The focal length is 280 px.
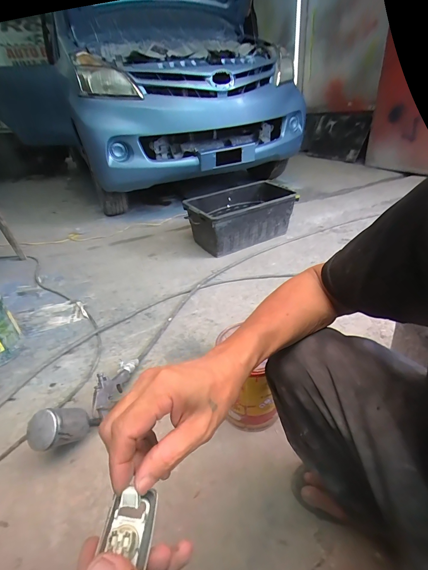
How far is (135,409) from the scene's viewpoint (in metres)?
0.210

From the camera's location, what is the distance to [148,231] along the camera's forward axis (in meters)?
1.756

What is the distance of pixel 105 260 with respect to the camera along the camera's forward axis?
1462 millimetres

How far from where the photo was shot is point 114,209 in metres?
1.890

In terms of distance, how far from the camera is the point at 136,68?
40.69 inches

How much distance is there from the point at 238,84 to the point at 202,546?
1.697 metres

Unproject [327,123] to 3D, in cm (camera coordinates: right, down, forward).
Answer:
(97.6, -138.5, 243.4)

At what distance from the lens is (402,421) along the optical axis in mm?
331

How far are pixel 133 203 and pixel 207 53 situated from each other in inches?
37.05

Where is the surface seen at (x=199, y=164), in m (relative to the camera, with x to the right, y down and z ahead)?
(-0.082, -0.688, 1.621)

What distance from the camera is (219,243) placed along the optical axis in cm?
137.0

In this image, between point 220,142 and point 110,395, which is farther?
point 220,142

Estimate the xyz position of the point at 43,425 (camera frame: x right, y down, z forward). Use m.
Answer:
(-0.356, 0.294, 0.592)

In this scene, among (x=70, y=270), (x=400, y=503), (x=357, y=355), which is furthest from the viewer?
(x=70, y=270)

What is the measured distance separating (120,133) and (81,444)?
1.312 meters

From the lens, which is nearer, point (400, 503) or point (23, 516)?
point (400, 503)

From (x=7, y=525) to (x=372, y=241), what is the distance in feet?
2.662

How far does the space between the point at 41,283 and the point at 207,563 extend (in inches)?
48.14

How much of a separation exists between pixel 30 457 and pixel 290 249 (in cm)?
128.0

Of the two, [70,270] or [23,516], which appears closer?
[23,516]

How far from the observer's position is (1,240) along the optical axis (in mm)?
1657

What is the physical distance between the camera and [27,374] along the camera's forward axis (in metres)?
0.862

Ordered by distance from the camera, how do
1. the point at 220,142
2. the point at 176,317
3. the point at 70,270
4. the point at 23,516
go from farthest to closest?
the point at 220,142
the point at 70,270
the point at 176,317
the point at 23,516
